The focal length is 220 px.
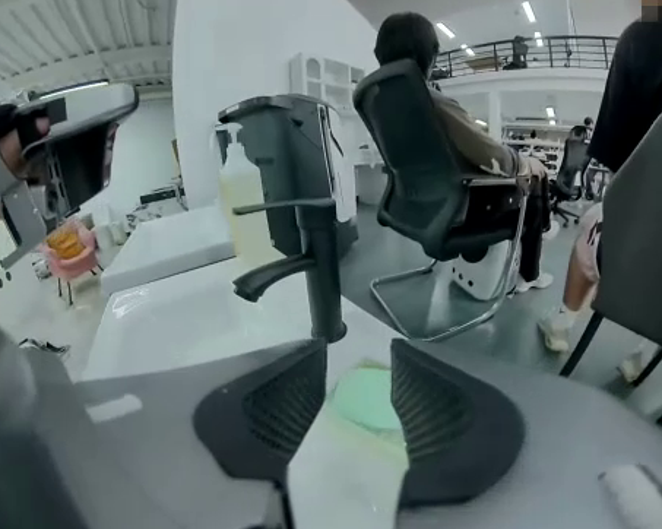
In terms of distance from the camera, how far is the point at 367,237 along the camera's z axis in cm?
180.1

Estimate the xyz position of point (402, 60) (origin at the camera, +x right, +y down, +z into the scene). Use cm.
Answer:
(16.2, -48.9, 37.5)

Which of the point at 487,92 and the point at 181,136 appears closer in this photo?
the point at 181,136

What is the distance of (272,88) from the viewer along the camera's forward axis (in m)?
1.84

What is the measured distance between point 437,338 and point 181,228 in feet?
3.58

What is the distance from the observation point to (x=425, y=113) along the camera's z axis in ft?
1.48

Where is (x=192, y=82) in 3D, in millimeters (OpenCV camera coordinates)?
(-880, -1042, 952)

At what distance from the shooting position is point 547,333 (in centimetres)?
64.2

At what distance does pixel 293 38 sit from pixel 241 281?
113.02 inches

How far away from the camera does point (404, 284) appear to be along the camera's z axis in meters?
1.19

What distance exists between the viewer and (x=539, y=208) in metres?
0.69

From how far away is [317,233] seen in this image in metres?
0.22

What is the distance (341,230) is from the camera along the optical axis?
145.1 cm

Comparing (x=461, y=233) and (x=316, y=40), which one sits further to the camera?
(x=316, y=40)

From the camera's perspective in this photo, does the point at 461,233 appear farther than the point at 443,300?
No

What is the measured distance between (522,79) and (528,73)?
7.31 inches

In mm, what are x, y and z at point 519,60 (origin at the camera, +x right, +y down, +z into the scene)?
(3913, -4197, 2381)

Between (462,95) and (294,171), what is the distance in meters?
5.47

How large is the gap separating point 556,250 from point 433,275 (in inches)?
44.15

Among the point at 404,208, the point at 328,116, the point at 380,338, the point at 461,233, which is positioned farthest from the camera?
the point at 328,116

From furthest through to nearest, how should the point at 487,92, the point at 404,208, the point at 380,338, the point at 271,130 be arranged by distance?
1. the point at 487,92
2. the point at 271,130
3. the point at 404,208
4. the point at 380,338

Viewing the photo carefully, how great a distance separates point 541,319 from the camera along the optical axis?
73.2 centimetres

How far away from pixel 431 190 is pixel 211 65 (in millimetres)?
1521
